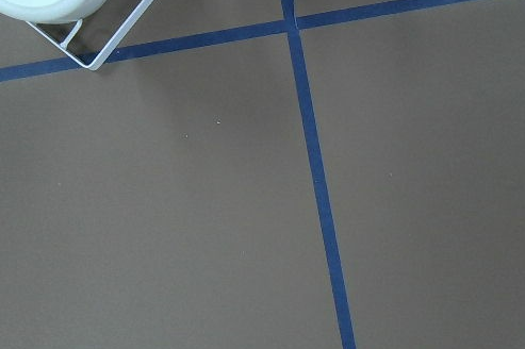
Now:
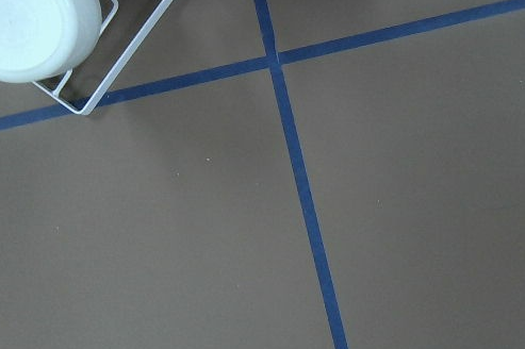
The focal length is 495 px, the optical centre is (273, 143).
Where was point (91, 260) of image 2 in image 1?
[92, 219]
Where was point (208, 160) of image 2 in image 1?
[218, 124]
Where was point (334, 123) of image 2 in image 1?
[350, 94]
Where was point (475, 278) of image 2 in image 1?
[482, 258]
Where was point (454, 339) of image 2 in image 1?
[457, 319]
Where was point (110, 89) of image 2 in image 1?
[120, 45]
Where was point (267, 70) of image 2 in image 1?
[285, 35]
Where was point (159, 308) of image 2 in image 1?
[160, 272]
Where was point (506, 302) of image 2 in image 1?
[511, 284]
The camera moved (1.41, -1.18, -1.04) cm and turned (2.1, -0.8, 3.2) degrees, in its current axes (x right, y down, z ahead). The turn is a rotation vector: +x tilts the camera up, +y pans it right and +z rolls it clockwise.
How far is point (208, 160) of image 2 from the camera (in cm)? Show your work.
Match in image 1: (218, 124)
Lens distortion: small
With the camera's turn undone = (218, 124) rotated by (-2.1, 0.8, -3.2) degrees = (225, 145)
Disparity in x = 225 − 208 = 17 px
Pixels from centre = 225 − 273 = -48 px
Depth = (focal length × move right − pixels from centre × move ahead) / disparity = (495 × 1.41 − (-48) × (-1.04)) / 17 = (697.95 − 49.92) / 17 = 648.03 / 17 = 38.1 cm
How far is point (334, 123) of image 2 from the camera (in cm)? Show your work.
Match in image 1: (350, 94)
Lens distortion: small
With the camera's turn undone = (350, 94) rotated by (-2.1, 0.8, -3.2) degrees = (354, 108)
Disparity in x = 354 − 334 = 20 px
Pixels from centre = 354 − 273 = 81 px
Depth = (focal length × move right − pixels from centre × move ahead) / disparity = (495 × 1.41 − 81 × (-1.04)) / 20 = (697.95 − (-84.24)) / 20 = 782.19 / 20 = 39.1 cm
